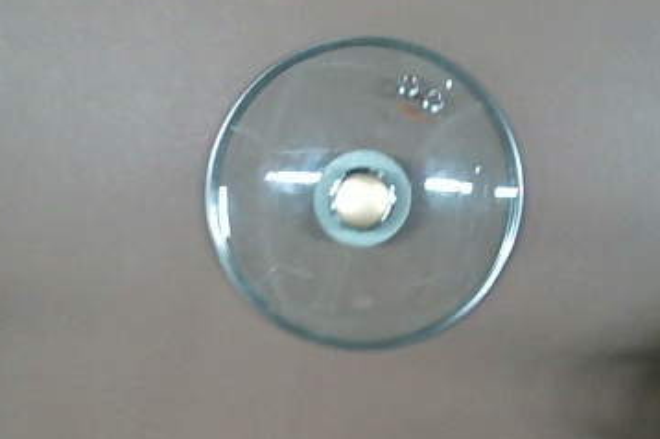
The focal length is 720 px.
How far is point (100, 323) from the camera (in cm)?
59.1
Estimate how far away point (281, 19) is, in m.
0.541
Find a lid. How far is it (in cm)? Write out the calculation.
Pixel: (365, 183)
Endpoints: (225, 123), (504, 262)
Span in the image = √((504 − 225)² + (262 − 123)²) = 312 px
True span ≈ 24.1 cm
Depth = focal length × true span / span in the image = 720 × 24.1 / 312 = 55.6 cm
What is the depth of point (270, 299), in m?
0.573
